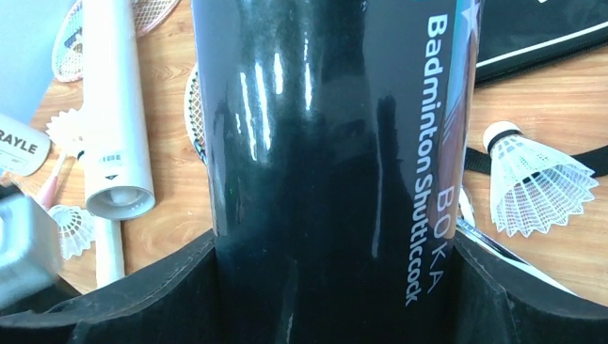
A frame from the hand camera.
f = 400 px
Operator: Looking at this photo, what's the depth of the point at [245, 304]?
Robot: 100 mm
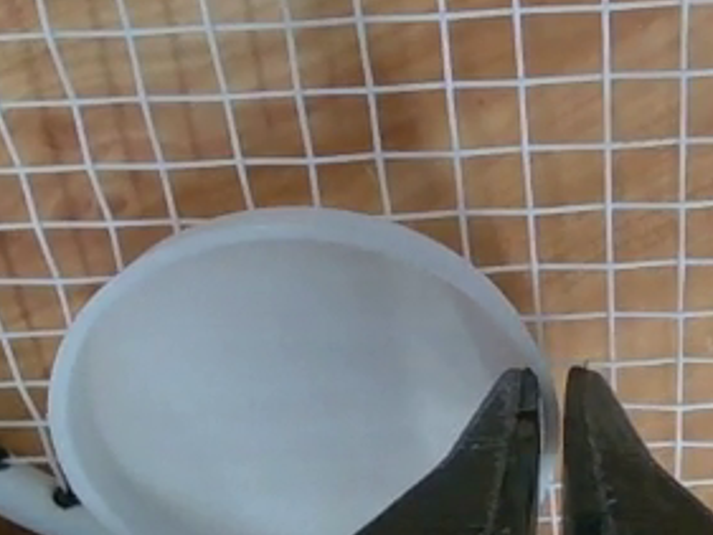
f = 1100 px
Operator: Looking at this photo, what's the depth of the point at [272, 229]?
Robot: 136 mm
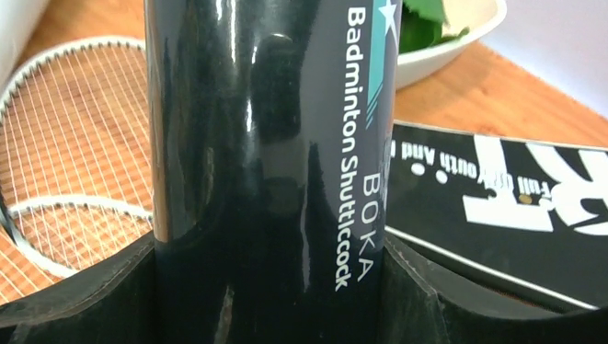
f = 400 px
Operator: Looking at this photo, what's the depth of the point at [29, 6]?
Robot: 329 mm
